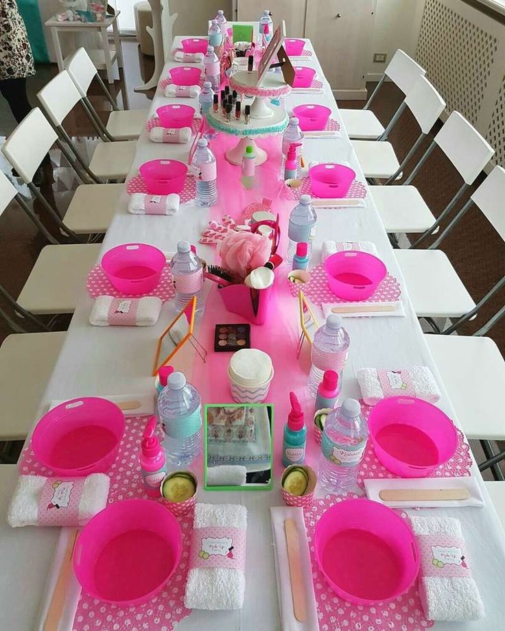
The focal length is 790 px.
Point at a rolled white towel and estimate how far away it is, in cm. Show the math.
Pixel: (57, 501)
Edges: (8, 509), (107, 492)
Size in the image = √((107 - 8)² + (509 - 492)²) = 100 px
Physical size ≈ 15.7 cm
Depth = focal length × physical size / size in the image = 790 × 15.7 / 100 = 124.0 cm
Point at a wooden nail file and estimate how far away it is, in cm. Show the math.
Pixel: (295, 570)
Edges: (289, 519), (302, 621)
Size in the image = √((302 - 289)² + (621 - 519)²) = 103 px
Physical size ≈ 15.3 cm
Depth = focal length × physical size / size in the image = 790 × 15.3 / 103 = 117.3 cm
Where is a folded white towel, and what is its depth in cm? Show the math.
Pixel: (212, 566)
Edges: (212, 609), (223, 505)
Size in the image = √((223 - 212)² + (609 - 505)²) = 105 px
Physical size ≈ 15.5 cm
Depth = focal length × physical size / size in the image = 790 × 15.5 / 105 = 116.6 cm
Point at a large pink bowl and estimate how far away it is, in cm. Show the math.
Pixel: (366, 551)
Edges: (326, 510), (403, 592)
Size in the image = √((403 - 326)² + (592 - 510)²) = 112 px
Physical size ≈ 17.3 cm
Depth = focal length × physical size / size in the image = 790 × 17.3 / 112 = 122.0 cm
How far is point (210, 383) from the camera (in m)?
1.461
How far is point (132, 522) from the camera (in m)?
1.246
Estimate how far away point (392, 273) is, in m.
1.715
